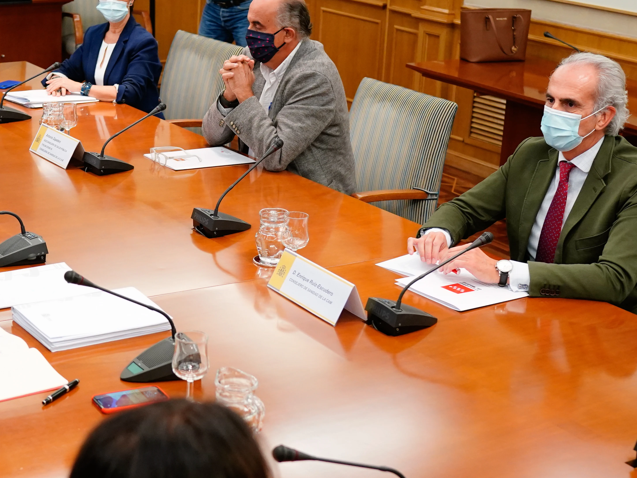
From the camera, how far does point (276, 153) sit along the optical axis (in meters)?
3.44

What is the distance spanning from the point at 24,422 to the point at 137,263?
0.81 meters

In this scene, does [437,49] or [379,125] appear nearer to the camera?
[379,125]

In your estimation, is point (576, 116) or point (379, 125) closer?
point (576, 116)

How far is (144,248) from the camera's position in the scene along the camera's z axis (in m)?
2.65

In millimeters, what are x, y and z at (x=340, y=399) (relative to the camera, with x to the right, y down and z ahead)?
(38, 294, 1937)

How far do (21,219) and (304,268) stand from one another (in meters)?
0.83

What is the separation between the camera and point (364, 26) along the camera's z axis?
672 centimetres

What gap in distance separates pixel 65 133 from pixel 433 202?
4.27 ft

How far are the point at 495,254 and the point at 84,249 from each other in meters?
2.63

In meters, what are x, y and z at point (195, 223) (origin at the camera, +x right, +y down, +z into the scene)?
(-0.33, -0.04, 2.82)

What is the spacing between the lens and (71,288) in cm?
232

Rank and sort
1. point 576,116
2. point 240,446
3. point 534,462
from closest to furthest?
point 240,446, point 534,462, point 576,116

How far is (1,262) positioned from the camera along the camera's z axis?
245cm

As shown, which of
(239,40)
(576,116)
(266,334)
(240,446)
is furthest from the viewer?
(239,40)

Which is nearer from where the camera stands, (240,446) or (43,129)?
(240,446)

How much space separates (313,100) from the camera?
346 cm

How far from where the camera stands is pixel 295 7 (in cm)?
352

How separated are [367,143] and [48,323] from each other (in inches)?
76.6

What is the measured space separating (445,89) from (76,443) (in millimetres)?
4831

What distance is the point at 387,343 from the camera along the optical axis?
2.21 meters

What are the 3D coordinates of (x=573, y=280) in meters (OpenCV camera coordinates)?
(0.58, 0.10, 2.49)

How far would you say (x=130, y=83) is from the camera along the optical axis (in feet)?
14.3
